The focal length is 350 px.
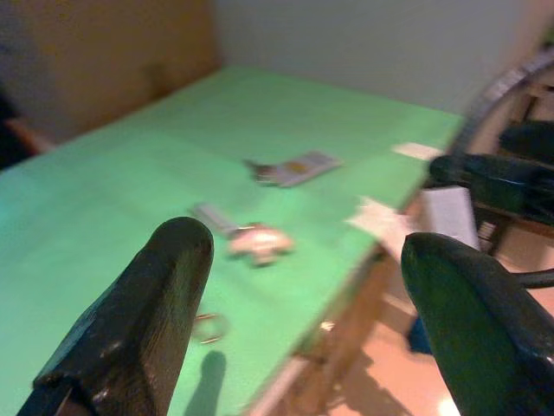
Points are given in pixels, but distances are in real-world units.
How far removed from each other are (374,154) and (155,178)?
0.878ft

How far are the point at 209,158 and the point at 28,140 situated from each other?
24.24 inches

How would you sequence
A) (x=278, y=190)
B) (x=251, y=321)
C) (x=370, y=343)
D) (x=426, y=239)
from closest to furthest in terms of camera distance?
(x=426, y=239) < (x=251, y=321) < (x=278, y=190) < (x=370, y=343)

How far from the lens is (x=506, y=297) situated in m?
0.065

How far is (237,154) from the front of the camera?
450 mm

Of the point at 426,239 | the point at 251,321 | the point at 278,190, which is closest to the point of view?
the point at 426,239

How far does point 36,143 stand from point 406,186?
2.606ft

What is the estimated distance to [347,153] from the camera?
0.435 m

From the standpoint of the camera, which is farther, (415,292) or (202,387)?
(202,387)

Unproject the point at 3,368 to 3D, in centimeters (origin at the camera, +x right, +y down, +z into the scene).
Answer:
(-20.3, 11.7, 25.7)

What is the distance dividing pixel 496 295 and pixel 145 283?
6.6 cm

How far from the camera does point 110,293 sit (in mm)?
65

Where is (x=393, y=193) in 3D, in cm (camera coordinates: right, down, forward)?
(11.9, -1.6, 37.2)

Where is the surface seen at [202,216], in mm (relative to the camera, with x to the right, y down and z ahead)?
(-81, 8, 363)

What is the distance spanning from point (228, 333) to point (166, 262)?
0.207 m

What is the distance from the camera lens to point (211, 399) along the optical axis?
229 millimetres

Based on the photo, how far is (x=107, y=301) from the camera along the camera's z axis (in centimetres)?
6.3

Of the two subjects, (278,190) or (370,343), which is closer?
(278,190)

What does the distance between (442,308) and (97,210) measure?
0.393 meters

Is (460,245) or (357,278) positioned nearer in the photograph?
(460,245)

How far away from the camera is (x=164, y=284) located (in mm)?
68

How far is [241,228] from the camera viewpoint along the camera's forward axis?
345 millimetres

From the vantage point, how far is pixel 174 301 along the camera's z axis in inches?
2.85
